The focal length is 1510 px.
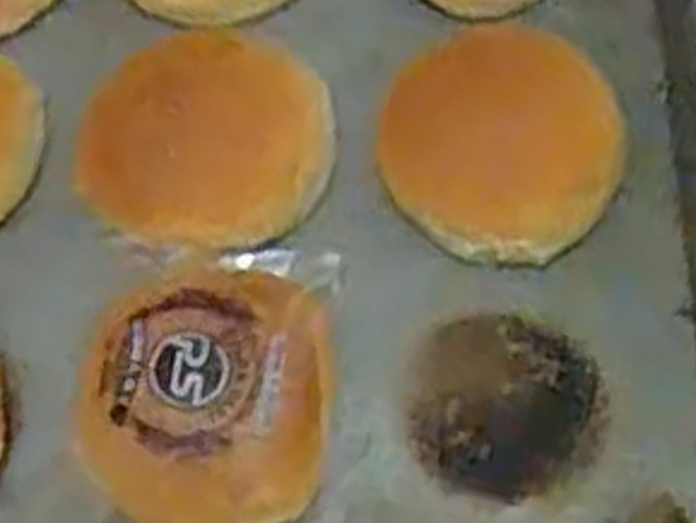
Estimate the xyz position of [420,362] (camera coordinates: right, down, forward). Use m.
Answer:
(0.029, 0.041, 0.611)

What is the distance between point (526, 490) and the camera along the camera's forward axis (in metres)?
0.598

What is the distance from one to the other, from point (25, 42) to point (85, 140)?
78 mm

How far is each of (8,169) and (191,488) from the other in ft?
0.576

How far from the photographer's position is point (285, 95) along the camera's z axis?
0.647m

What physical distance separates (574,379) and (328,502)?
113 mm

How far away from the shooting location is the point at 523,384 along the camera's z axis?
612 millimetres

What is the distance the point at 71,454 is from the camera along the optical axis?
0.577 meters

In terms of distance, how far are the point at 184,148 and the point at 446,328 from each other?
13.3cm

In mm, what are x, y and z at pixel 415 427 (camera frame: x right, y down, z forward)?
(27, 66, 602)

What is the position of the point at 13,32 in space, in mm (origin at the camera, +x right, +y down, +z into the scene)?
(-146, -100, 684)

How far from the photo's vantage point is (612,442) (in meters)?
0.608

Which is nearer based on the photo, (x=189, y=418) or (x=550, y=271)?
(x=189, y=418)

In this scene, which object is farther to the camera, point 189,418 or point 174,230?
point 174,230

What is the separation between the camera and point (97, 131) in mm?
634

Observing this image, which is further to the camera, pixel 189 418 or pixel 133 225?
pixel 133 225

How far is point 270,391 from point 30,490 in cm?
9.8

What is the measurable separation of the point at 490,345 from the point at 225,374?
0.370 ft

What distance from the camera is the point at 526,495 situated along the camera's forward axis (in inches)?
23.51

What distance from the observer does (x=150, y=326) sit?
1.886 feet

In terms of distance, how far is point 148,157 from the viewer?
25.03 inches
